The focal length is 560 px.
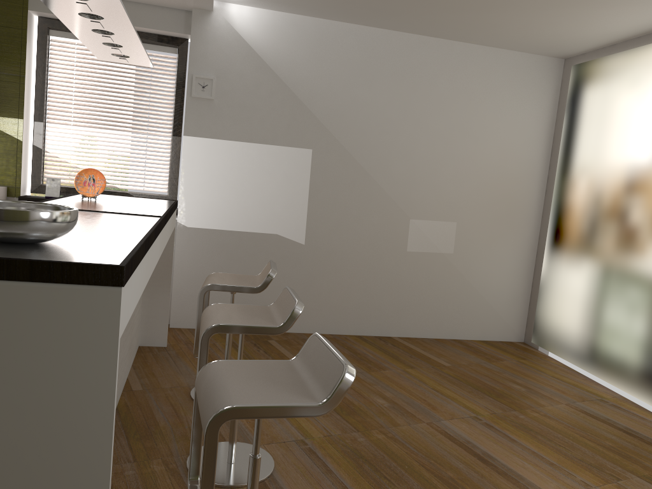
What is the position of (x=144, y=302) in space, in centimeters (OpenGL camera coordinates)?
(-138, -44, -428)

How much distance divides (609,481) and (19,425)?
2.81m

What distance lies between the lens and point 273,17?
186 inches

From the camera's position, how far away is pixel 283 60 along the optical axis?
15.7 ft

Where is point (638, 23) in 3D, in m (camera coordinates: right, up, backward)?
(2.27, 1.61, -4.10)

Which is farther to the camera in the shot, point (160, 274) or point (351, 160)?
point (351, 160)

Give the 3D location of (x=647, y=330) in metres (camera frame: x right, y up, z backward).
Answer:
(2.33, -0.62, -4.09)

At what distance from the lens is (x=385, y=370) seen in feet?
14.2

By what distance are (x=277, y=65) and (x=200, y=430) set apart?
11.6 feet

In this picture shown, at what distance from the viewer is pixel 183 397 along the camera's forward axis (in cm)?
344

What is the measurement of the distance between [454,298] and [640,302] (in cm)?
165

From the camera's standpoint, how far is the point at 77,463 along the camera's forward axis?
144cm

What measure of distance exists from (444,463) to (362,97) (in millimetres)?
3182

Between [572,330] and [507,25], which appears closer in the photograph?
[507,25]

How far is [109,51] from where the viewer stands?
10.4ft

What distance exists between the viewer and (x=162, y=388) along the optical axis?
3551 mm

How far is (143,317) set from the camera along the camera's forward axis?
4.29m

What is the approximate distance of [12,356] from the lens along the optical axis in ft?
4.52

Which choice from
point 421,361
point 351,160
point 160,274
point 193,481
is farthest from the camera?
point 351,160

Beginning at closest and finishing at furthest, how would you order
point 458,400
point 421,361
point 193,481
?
point 193,481 → point 458,400 → point 421,361

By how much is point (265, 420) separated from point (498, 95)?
3.67m

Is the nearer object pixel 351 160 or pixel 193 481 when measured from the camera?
pixel 193 481

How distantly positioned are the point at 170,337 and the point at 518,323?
3.33 metres
